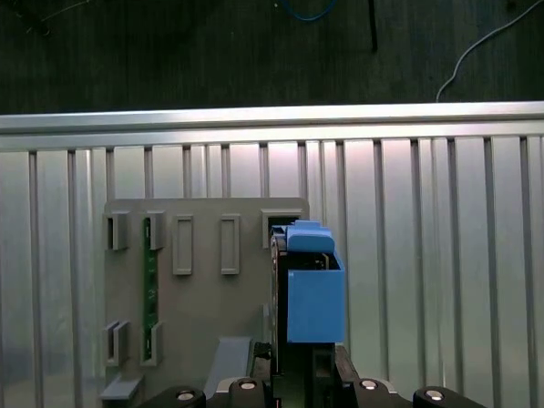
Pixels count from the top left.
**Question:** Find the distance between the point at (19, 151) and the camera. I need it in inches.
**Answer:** It's roughly 14.5 inches from the lens.

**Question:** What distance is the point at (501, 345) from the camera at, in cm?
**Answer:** Maybe 36.8 centimetres.

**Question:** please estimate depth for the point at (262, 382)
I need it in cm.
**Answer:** I'd say 11.3 centimetres.

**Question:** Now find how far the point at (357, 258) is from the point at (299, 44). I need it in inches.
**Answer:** Roughly 40.0 inches.

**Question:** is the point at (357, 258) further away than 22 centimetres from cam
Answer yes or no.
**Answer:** Yes

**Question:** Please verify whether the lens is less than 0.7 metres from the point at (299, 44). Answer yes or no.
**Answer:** No

